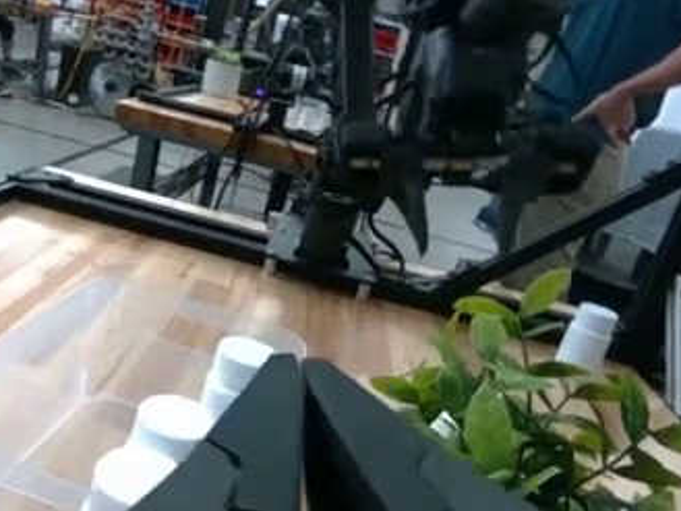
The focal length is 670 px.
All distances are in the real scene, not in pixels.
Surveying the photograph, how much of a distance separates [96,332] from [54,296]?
0.113 meters

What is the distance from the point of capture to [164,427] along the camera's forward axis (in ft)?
0.928

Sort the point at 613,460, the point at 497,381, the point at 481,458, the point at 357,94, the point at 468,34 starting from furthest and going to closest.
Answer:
the point at 357,94 > the point at 468,34 > the point at 613,460 > the point at 497,381 > the point at 481,458

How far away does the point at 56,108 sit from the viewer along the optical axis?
4515 mm

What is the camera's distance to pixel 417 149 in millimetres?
525

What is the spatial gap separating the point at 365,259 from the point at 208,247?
0.596ft

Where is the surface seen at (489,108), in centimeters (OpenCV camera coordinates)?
(10.6, -10.7, 51.2)

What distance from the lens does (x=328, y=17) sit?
815 mm

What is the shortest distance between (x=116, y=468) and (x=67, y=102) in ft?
15.848

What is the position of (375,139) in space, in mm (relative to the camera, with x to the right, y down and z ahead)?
(25, -91, 539)

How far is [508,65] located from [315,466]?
0.454 m

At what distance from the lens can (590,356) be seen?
70.6cm

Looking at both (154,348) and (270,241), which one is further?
(270,241)

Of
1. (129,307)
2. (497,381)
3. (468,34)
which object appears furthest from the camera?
(468,34)

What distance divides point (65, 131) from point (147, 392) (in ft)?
14.110

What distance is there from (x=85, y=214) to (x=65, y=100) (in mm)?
4269

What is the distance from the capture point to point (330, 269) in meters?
0.753

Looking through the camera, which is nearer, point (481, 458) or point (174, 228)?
point (481, 458)

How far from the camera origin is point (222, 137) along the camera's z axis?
1.744m

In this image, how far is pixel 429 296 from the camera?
2.553ft

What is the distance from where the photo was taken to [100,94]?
4.245m

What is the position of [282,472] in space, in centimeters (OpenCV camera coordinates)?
(-0.6, 2.2, 6.7)
